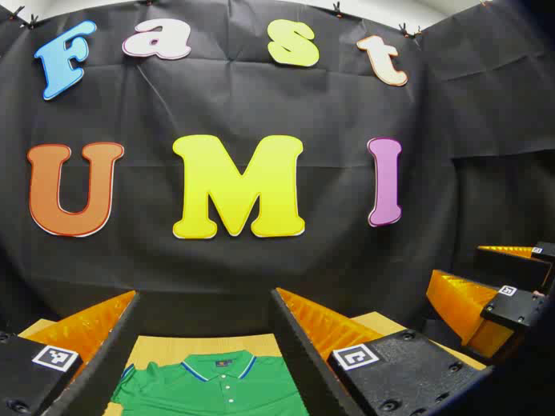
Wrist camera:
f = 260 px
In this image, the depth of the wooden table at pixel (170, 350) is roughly 50.7 cm.
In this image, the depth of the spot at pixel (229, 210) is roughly 61.3 cm.
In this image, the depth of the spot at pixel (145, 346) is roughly 50.3 cm.
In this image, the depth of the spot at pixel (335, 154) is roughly 70.6 cm.
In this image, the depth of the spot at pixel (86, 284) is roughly 50.4 cm.
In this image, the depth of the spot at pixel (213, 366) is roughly 46.9 cm.
